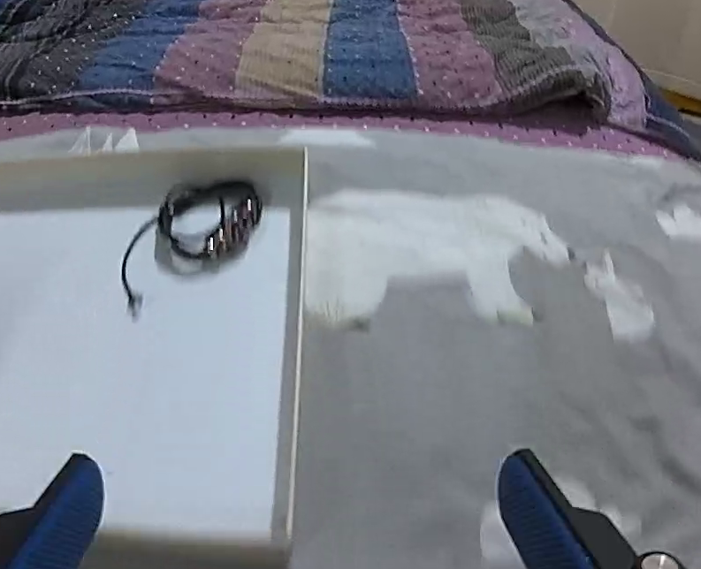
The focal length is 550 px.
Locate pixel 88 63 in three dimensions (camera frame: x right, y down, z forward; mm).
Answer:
(-529, -466, 967)

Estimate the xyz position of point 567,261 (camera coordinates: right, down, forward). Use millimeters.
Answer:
(136, -15, 322)

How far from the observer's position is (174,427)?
236 mm

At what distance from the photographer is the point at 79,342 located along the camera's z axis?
0.263 m

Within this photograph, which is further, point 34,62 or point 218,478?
point 34,62

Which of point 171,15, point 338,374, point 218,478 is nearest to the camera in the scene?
point 218,478

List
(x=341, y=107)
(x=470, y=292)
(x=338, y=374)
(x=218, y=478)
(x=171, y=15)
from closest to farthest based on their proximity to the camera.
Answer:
(x=218, y=478) → (x=338, y=374) → (x=470, y=292) → (x=341, y=107) → (x=171, y=15)

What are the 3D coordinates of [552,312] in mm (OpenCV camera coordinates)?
(115, 15, 295)

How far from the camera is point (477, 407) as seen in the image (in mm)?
254

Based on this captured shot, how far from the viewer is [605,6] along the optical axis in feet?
6.255

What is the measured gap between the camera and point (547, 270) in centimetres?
31.6

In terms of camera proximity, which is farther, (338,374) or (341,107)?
(341,107)

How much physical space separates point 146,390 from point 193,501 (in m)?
0.063

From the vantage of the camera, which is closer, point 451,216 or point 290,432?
point 290,432

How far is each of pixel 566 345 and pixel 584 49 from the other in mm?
894

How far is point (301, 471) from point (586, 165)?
1.065ft

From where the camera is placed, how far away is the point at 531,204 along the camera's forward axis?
1.178ft

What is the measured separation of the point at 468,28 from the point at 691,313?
1004 millimetres

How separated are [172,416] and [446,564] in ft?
0.461

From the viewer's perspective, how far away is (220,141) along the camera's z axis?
1.305 ft

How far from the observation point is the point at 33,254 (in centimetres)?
30.5

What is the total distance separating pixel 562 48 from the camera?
3.059ft

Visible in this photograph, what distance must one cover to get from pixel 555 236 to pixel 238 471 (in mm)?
243
